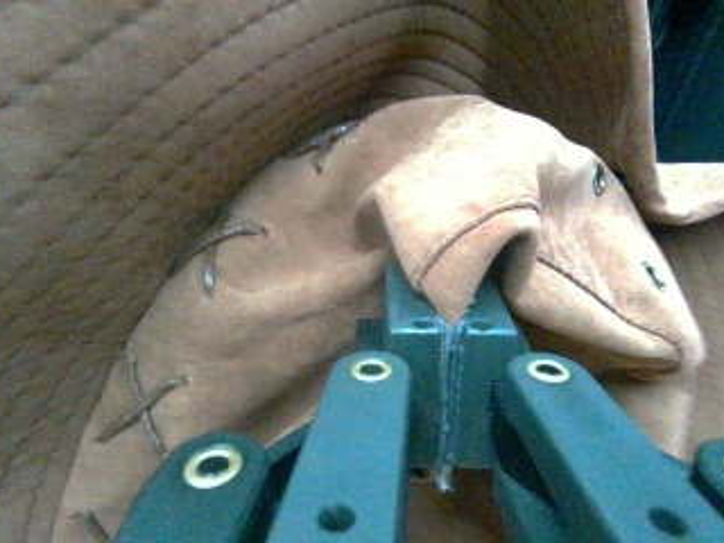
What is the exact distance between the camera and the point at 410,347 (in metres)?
0.086

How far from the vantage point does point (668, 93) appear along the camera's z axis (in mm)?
1664

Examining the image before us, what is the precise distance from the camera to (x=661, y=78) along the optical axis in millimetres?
1669

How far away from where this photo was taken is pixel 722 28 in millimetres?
1454

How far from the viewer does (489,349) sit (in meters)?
0.085
